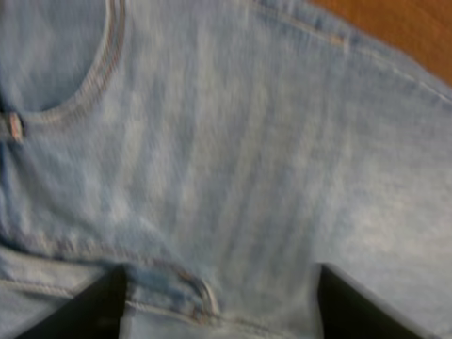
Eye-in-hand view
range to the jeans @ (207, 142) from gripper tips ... 11.4 cm
